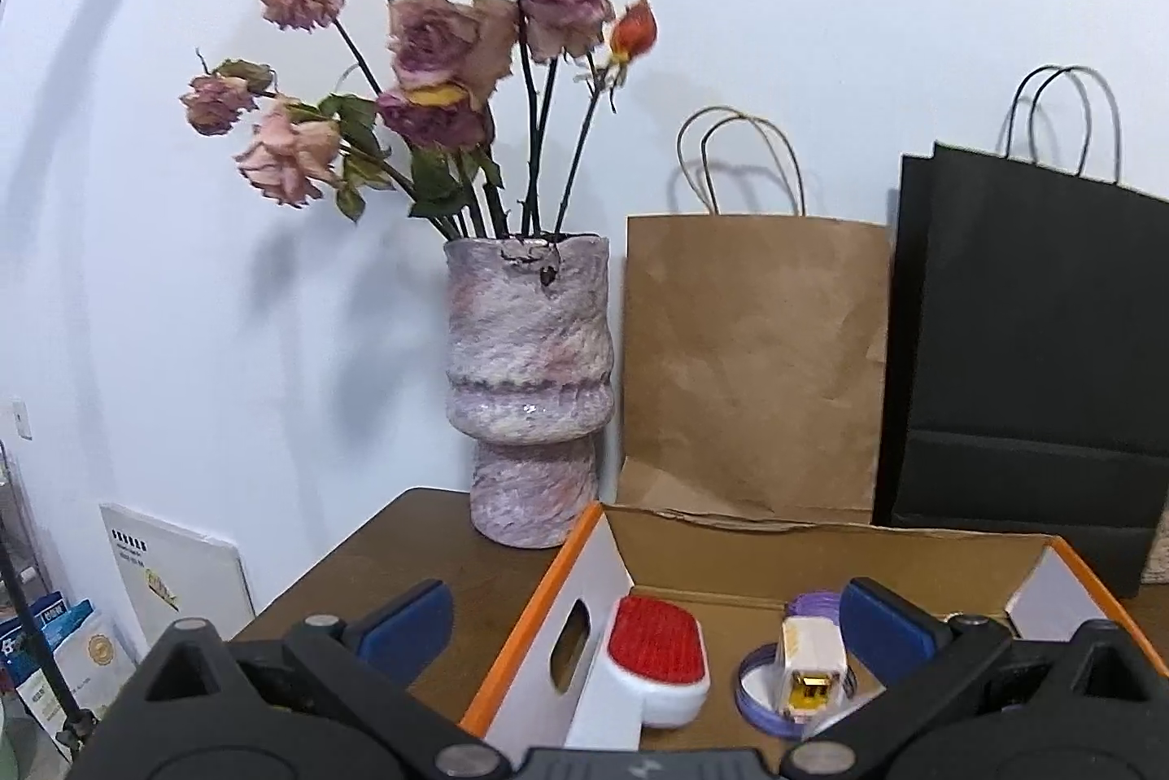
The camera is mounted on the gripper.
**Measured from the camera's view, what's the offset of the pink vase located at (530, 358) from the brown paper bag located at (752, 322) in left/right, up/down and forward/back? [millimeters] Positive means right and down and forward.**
-159, 31, -30

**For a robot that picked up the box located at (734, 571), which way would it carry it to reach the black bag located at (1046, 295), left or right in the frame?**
right

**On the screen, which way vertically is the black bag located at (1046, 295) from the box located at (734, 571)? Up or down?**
up

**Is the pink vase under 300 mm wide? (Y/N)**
Y

